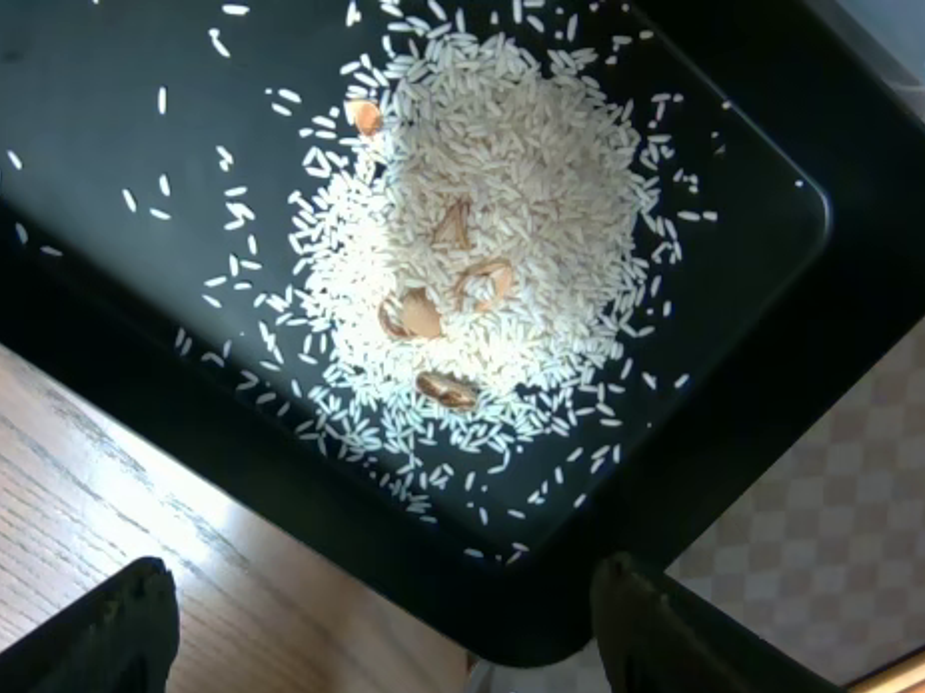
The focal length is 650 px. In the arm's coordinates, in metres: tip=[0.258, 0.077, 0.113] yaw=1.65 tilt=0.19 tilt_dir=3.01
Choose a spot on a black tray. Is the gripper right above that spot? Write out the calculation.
Black tray: at (862, 238)
Going straight down, the gripper lands at: (363, 364)
Gap right in the image ≈ 0.150 m
Gap up in the image ≈ 0.043 m
Image right, in the arm's axes = (cos(yaw), sin(yaw)) = (cos(1.65), sin(1.65)) = (-0.079, 0.997)
Image up, in the arm's axes = (-sin(yaw), cos(yaw)) = (-0.997, -0.079)
Move = gap right · image right + gap up · image up = 0.150 · (-0.079, 0.997) + 0.043 · (-0.997, -0.079) = (-0.055, 0.146) m
Target = tip + move = (0.258, 0.077) + (-0.055, 0.146) = (0.203, 0.223) m
Distance to move = √((-0.055)² + 0.146²) = 0.156 m
Lined up (within 0.02 m)? 0.156 ≥ 0.02, so no
